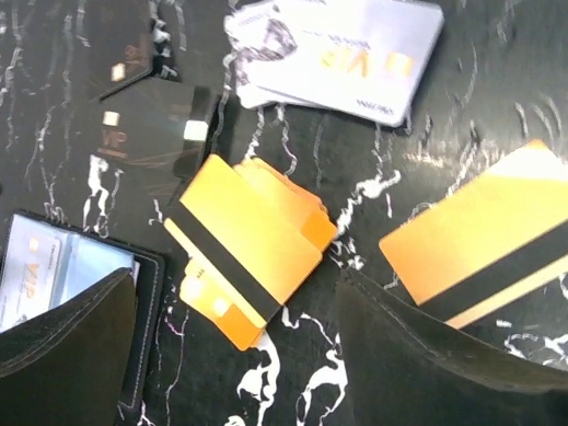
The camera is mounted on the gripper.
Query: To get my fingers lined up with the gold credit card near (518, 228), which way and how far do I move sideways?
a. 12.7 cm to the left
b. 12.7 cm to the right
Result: b
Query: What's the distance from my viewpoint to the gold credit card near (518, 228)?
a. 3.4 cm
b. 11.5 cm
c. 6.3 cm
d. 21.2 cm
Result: d
